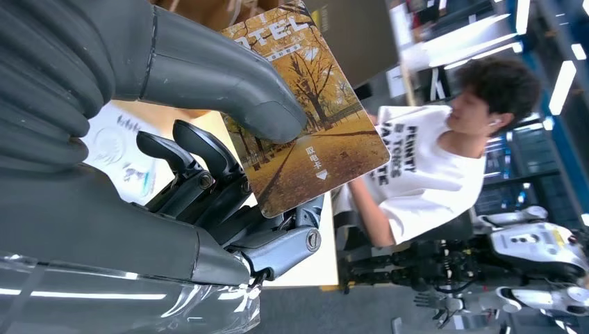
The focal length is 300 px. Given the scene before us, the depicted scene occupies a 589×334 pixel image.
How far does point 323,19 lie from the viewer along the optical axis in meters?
0.509

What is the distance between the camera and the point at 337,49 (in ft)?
1.527
